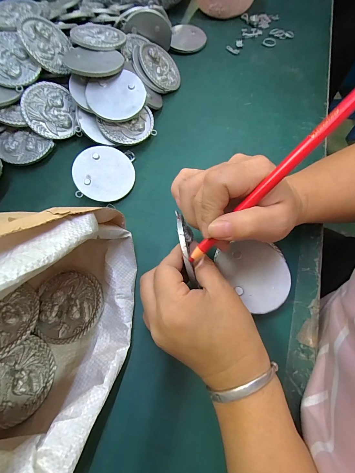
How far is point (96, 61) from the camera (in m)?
0.312
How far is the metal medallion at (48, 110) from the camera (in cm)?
33.6
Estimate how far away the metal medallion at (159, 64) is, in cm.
37.7
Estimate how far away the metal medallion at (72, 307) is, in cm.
25.0
